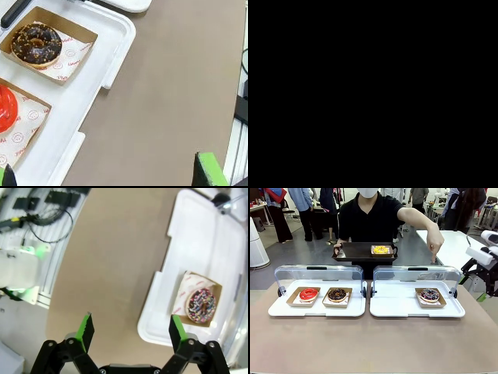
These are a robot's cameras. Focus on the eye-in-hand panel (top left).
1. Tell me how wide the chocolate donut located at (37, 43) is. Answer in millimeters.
93 mm
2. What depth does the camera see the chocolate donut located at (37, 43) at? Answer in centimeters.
59.2 cm
